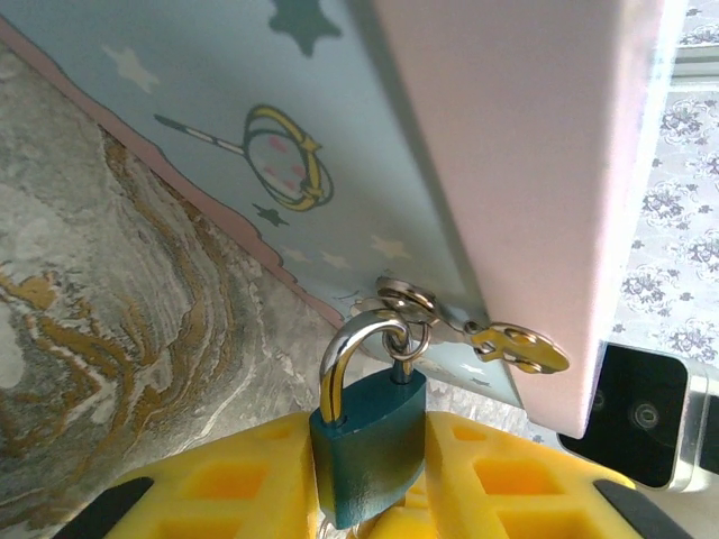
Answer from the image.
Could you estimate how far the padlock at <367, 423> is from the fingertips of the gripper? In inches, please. About 0.6 in
